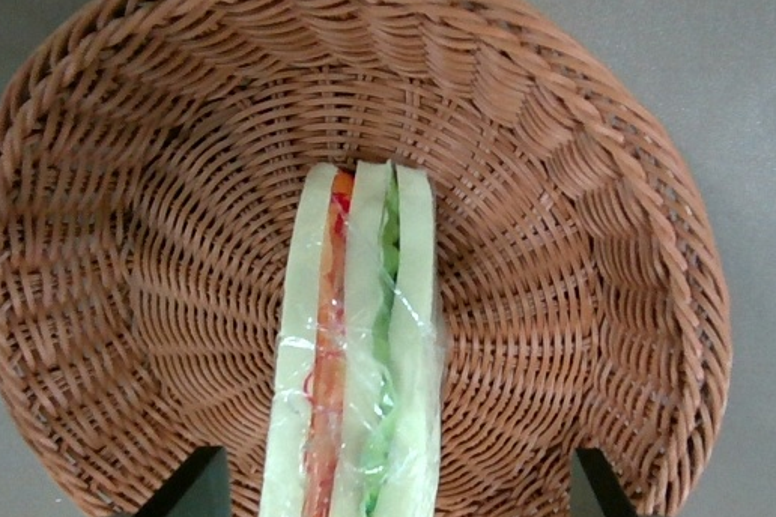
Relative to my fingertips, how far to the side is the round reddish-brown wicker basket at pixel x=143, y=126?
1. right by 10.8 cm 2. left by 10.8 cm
2
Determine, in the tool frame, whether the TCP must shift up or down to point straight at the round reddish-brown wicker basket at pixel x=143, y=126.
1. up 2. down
1
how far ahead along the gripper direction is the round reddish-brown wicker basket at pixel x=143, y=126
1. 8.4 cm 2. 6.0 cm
1
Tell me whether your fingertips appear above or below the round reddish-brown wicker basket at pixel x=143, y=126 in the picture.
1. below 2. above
1
